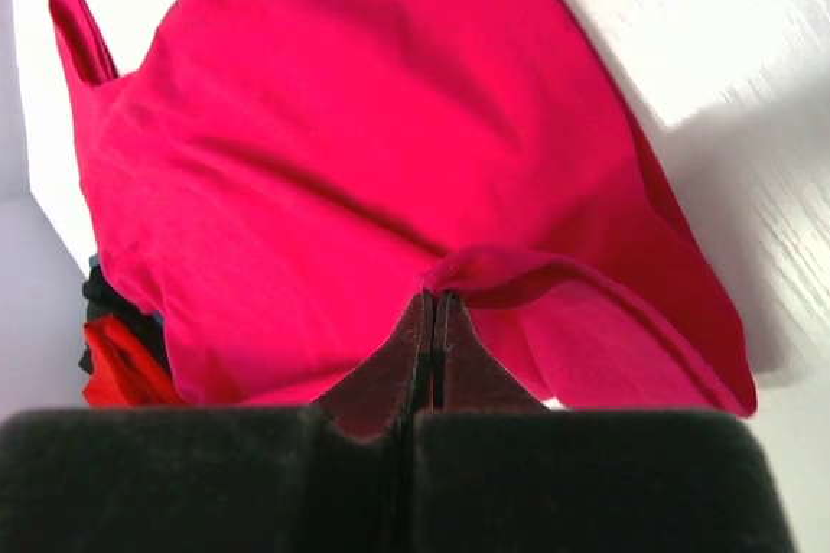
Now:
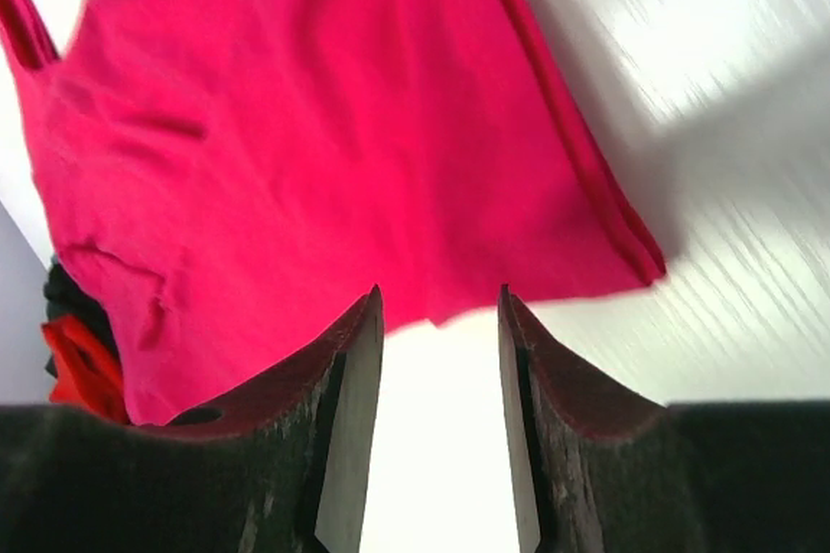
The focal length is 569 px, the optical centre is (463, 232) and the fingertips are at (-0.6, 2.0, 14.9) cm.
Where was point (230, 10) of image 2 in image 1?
[312, 50]
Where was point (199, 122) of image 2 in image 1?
[264, 145]
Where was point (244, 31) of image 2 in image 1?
[324, 69]
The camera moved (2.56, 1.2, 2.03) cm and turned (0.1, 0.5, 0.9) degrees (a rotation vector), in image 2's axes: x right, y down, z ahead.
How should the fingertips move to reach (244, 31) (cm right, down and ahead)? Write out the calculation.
Same point in image 1: (324, 69)
Lens distortion: small
With the camera's turn undone = (324, 69) rotated by (-0.1, -0.5, -0.9) degrees = (316, 72)
Disparity in x = 316 - 244 = 72 px
Pixels from centre = 316 - 463 = -147 px
Depth = (focal length * move right - pixels from centre * move ahead) / disparity = (569 * 2.56 - (-147) * 2.03) / 72 = (1456.64 - (-298.41)) / 72 = 1755.05 / 72 = 24.4 cm
Right of the camera = (x - centre x) * depth / focal length = (244 - 463) * 24.4 / 569 = -9.4 cm
Down from the camera = (y - centre y) * depth / focal length = (31 - 232) * 24.4 / 569 = -8.6 cm
Offset = (right, down, depth) - fingertips = (-9.4, -8.6, 24.4) - (-0.6, 2.0, 14.9) = (-8.8, -10.6, 9.5) cm
Between the fingers? no
